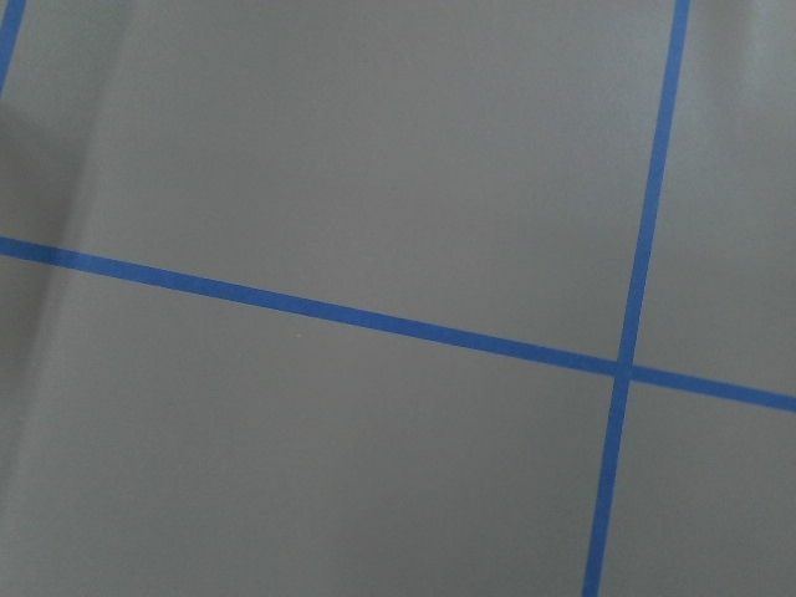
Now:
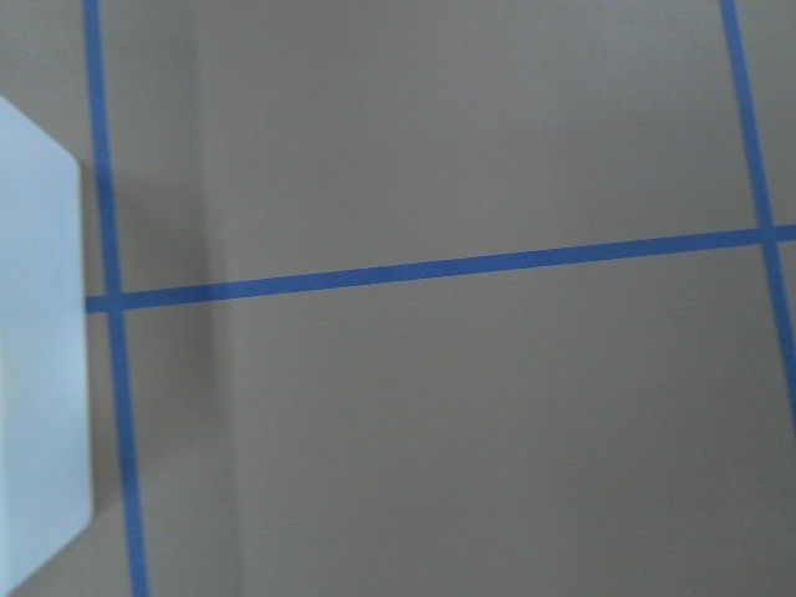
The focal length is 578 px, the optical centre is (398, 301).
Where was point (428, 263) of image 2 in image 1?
[290, 296]
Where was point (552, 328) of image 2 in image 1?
[391, 398]
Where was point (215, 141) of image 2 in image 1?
[115, 106]
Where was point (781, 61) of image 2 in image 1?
[691, 211]
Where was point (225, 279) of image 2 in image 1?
[78, 248]
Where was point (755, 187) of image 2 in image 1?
[628, 322]
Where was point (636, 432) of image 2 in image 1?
[438, 522]
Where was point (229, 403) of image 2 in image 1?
[39, 375]
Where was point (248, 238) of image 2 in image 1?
[115, 214]
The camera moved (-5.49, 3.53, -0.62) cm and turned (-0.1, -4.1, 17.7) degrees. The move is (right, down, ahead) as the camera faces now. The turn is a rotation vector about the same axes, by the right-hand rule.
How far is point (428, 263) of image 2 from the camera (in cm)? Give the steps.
In image 1: (290, 296)
Lens distortion: small
Without the rotation = (290, 296) rotated by (0.1, 4.1, -17.7) degrees = (335, 321)
Shift in x = 335 - 428 = -93 px
Pixels from centre = 335 - 398 = -63 px
Depth = (focal length * move right - pixels from centre * move ahead) / shift = (578 * (-5.49) - (-63) * (-0.62)) / (-93) = (-3173.22 - 39.06) / (-93) = -3212.28 / (-93) = 34.5 cm
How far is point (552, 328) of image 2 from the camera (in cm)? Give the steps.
In image 1: (391, 398)
Lens distortion: small
Without the rotation = (391, 398) rotated by (0.1, 4.1, -17.7) degrees = (462, 388)
Shift in x = 462 - 552 = -90 px
Pixels from centre = 462 - 398 = 64 px
Depth = (focal length * move right - pixels from centre * move ahead) / shift = (578 * (-5.49) - 64 * (-0.62)) / (-90) = (-3173.22 - (-39.68)) / (-90) = -3133.54 / (-90) = 34.8 cm
